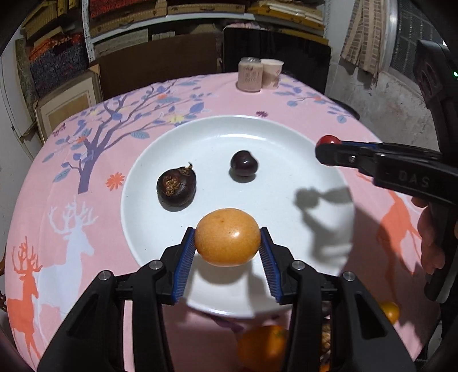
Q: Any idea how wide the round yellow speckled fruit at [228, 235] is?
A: Approx. 4.2 cm.
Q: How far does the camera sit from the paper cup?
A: Approx. 37.9 cm.
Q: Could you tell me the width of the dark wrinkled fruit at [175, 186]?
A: Approx. 4.3 cm.
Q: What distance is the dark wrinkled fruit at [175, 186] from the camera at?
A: Approx. 17.6 cm.
